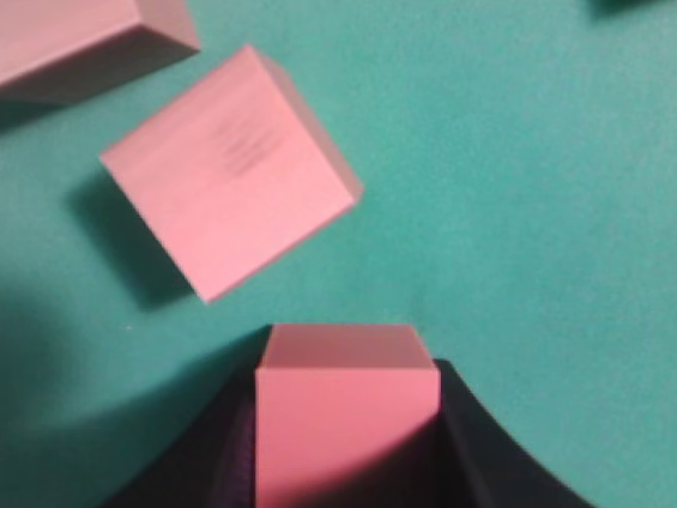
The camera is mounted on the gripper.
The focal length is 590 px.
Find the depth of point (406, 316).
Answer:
about 12.6 cm
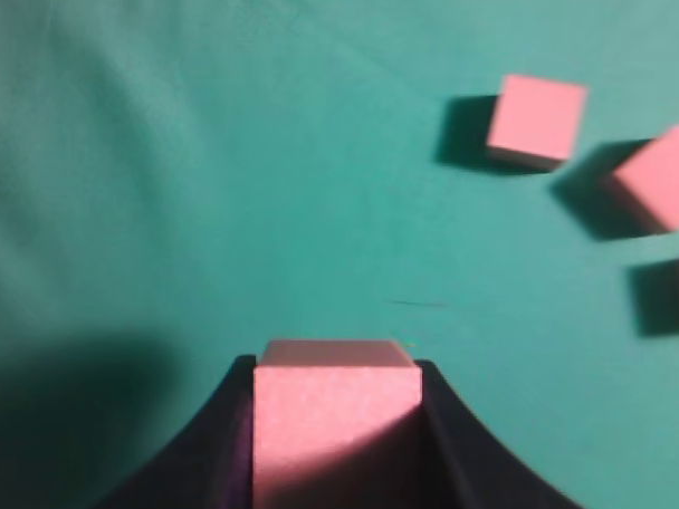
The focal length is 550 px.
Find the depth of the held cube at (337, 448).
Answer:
about 9.9 cm
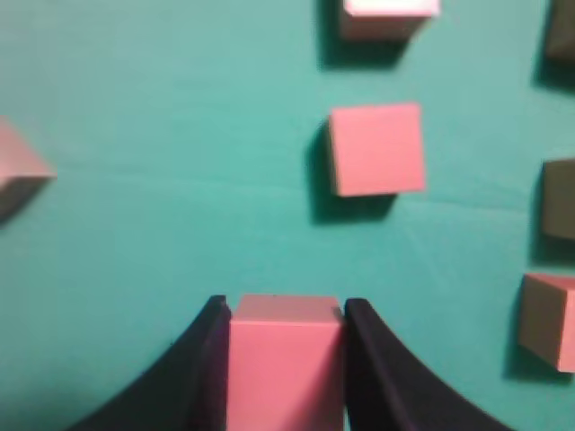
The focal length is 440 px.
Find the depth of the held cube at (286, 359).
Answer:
about 10.8 cm
